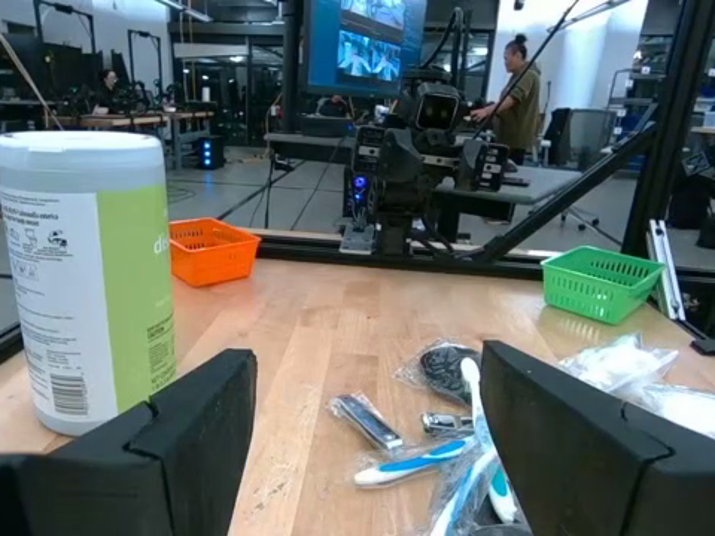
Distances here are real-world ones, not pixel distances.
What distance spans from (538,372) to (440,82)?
2.006 feet

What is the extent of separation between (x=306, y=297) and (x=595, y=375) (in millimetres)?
340

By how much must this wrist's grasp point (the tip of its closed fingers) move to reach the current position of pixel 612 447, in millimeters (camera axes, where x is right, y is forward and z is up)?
(32, -44, -4)

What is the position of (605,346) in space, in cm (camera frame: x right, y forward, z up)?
(27.6, 55.6, -8.7)

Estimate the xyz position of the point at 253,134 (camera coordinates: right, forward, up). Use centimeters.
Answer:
(-107.2, 491.7, 137.3)

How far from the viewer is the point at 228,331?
524 mm

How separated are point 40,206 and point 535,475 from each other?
310 mm

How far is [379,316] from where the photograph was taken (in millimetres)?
588

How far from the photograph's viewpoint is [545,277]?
0.651 m

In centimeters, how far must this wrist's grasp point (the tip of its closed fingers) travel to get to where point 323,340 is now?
41.8

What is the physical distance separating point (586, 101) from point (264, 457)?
517.0 centimetres

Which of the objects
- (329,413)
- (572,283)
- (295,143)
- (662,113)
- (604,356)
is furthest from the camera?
(295,143)

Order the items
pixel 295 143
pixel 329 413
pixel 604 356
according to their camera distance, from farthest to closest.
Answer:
pixel 295 143, pixel 604 356, pixel 329 413

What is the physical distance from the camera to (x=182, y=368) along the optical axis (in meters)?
0.445

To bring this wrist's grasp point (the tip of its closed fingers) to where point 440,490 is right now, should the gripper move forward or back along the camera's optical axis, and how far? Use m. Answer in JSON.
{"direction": "forward", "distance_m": 0.214}

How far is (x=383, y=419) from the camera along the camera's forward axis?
0.397 meters

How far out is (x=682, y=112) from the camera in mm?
683

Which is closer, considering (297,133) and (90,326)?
(90,326)

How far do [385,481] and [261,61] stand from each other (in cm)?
499.8

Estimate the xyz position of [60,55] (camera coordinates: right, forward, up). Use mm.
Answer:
(-2508, 3882, 1794)

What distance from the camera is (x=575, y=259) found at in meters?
0.711

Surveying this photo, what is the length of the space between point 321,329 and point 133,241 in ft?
0.879

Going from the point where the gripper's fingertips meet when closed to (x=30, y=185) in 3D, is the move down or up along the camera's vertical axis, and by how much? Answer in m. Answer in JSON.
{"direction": "up", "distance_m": 0.071}

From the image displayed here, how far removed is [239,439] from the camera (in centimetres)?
8.7

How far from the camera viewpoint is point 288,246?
31.00 inches

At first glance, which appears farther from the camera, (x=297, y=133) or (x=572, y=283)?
(x=297, y=133)

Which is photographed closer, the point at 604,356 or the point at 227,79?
the point at 604,356
